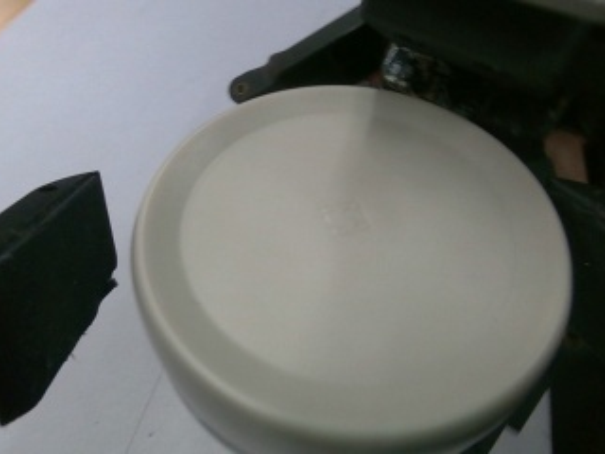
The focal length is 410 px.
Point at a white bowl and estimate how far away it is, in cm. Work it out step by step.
Pixel: (350, 256)
Opposite edges: (135, 269), (570, 269)
Apparent size = 570 - 135 = 435 px
True size ≈ 7.6 cm
Depth = focal length × true size / apparent size = 410 × 7.6 / 435 = 7.2 cm
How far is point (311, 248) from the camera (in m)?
0.08
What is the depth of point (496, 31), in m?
0.08
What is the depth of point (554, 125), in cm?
10.7
